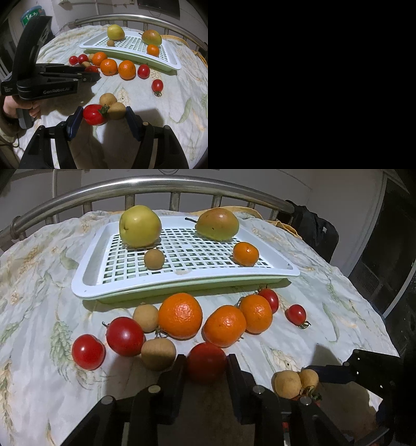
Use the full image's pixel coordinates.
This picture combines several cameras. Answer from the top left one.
[request] Does the stemmed tomato @ 93,114 have a width larger than 2.1 centimeters?
[reply] Yes.
[request] I want to know how far the stemmed tomato @ 93,114 is from the camera.
[reply] Around 9.6 centimeters.
[request] Estimate how far the stemmed tomato @ 93,114 lies from the brown longan @ 117,112 in the physical scene.
[reply] Around 3.0 centimeters.
[request] Depth reading at the brown longan @ 117,112?
[reply] Around 10.1 centimeters.
